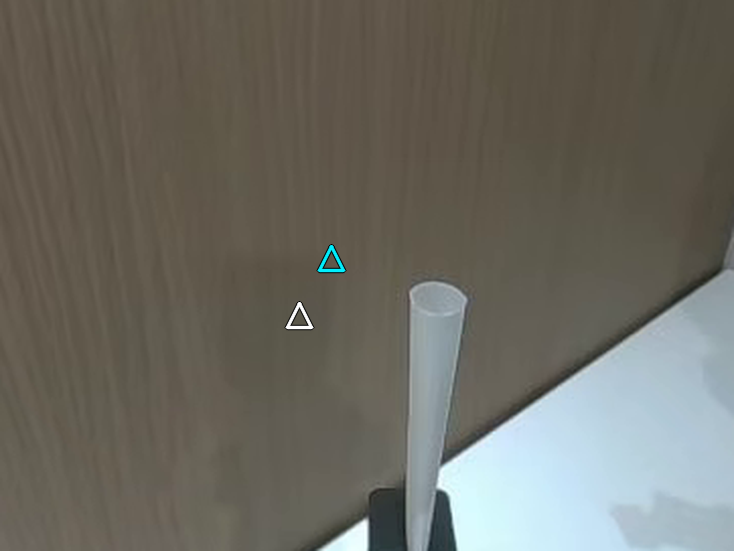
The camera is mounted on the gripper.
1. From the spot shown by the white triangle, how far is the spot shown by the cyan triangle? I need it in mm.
Approx. 30 millimetres.
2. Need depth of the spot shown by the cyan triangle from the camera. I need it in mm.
Approx. 370 millimetres.
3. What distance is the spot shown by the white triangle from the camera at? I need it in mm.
Approx. 371 millimetres.
